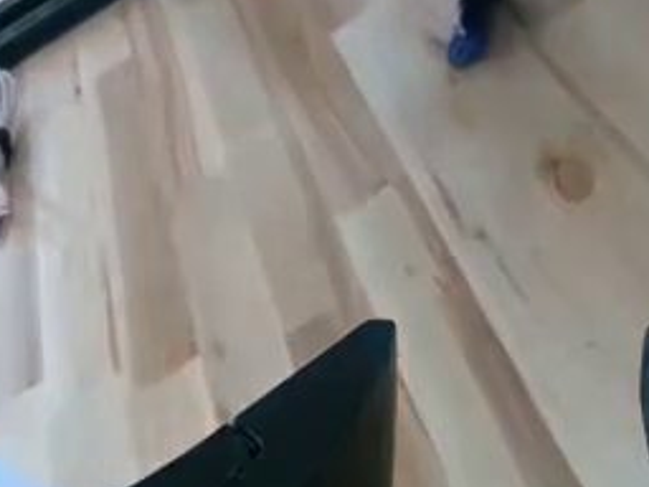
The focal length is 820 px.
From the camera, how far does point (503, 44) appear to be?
438mm

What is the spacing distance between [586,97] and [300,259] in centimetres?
16.4

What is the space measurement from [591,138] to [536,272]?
0.075m

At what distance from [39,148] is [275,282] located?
0.891 ft

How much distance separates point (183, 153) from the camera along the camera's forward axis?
52.3cm

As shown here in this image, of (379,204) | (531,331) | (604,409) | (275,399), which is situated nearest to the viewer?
(275,399)

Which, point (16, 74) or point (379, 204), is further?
point (16, 74)

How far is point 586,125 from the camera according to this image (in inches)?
14.85

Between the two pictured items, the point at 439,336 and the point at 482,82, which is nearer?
the point at 439,336

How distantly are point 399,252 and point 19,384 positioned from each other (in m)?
0.227

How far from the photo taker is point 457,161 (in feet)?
1.333

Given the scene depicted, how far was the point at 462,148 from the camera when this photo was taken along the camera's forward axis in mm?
410

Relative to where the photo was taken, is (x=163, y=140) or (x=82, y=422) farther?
(x=163, y=140)

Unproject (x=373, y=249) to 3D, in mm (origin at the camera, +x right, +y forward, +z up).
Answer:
(26, 401, -3)

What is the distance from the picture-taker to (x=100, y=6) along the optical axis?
69.3 cm

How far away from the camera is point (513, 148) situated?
1.286ft

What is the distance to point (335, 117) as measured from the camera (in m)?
0.472

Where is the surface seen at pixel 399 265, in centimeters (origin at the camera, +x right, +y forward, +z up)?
(3.7, 38.8, -1.0)

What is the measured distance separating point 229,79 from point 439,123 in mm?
174

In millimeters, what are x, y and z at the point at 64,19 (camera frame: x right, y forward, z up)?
(-204, 696, 181)

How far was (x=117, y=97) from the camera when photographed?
0.600 m

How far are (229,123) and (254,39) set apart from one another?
0.244 feet

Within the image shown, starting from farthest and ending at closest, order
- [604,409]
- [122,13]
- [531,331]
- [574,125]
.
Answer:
[122,13]
[574,125]
[531,331]
[604,409]
